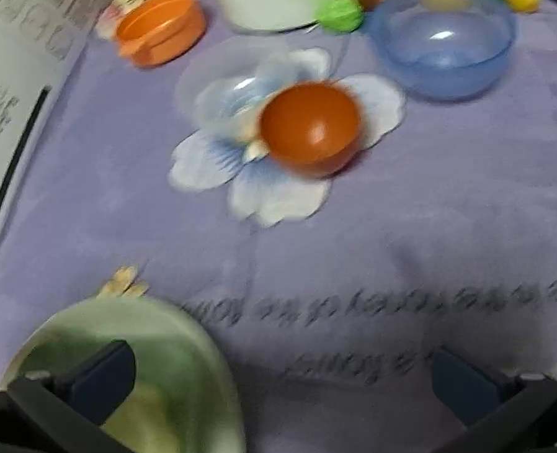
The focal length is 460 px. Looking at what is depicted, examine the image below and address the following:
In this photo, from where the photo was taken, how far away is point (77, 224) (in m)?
0.327

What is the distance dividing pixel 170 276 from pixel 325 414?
0.416ft

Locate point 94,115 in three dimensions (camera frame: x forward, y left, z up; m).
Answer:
(0.398, 0.172, 0.104)

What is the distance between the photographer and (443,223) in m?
0.238

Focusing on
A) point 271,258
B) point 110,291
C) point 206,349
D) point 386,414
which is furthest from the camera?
point 110,291

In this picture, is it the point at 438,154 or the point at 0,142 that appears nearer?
the point at 438,154

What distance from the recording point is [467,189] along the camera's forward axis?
246 mm

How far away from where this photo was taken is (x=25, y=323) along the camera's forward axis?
0.292 m

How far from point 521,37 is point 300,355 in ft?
0.945

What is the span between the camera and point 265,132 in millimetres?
272

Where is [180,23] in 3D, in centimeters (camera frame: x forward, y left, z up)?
(39.4, 9.2, 19.0)

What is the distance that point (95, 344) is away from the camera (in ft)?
0.804

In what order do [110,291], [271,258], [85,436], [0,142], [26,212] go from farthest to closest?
[0,142] > [26,212] > [110,291] > [271,258] > [85,436]

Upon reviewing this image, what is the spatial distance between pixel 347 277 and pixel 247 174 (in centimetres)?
10.5

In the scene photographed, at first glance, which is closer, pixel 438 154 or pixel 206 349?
pixel 206 349

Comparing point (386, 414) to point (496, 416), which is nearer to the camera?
point (496, 416)

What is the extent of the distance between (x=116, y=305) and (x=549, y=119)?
290 mm

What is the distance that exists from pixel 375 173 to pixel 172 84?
21.9cm

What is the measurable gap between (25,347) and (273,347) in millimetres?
160

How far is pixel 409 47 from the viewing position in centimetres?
32.8

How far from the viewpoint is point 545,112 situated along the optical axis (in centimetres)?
25.8

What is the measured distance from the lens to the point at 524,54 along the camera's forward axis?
0.953 ft

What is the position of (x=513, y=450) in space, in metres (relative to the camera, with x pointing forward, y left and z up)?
(0.062, -0.039, -0.037)
